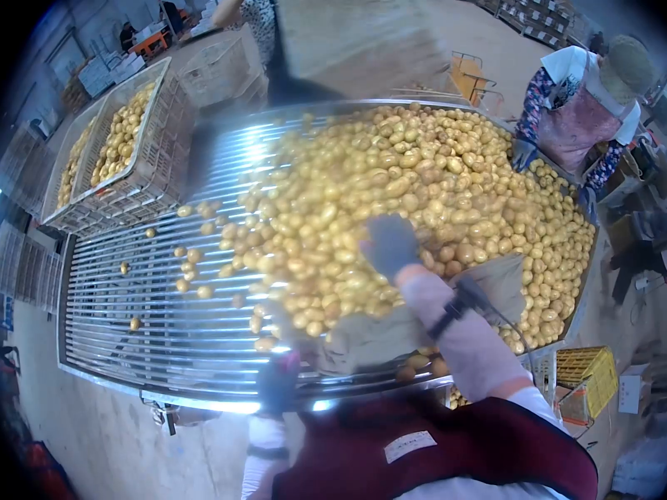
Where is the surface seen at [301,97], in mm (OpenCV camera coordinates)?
(-159, -700, 1027)

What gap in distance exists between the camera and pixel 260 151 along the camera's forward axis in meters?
0.800

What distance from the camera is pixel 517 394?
21.4cm

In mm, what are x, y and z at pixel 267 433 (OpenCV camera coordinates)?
(-118, 305, 337)

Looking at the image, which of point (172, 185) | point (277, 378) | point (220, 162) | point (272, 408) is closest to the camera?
point (272, 408)

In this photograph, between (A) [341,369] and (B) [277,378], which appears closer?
(B) [277,378]

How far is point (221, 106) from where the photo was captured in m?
1.304

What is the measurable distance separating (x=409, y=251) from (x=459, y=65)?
1.464 metres

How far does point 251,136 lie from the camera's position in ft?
2.834

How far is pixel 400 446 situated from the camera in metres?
0.237

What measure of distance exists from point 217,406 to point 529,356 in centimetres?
81.1

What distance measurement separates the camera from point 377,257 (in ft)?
1.438

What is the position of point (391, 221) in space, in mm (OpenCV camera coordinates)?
(103, -52, 450)

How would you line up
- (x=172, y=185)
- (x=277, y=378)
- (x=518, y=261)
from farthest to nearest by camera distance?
(x=172, y=185), (x=518, y=261), (x=277, y=378)

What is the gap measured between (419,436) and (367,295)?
0.358 m

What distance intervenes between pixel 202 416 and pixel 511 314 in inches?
45.27

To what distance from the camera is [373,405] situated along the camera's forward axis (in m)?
0.459

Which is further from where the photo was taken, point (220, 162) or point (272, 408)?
point (220, 162)

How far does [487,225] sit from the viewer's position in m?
0.557

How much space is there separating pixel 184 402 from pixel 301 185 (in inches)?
26.51

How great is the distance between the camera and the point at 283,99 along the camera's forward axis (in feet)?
3.652

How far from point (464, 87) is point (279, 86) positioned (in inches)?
37.77

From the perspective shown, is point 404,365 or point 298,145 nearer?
point 404,365
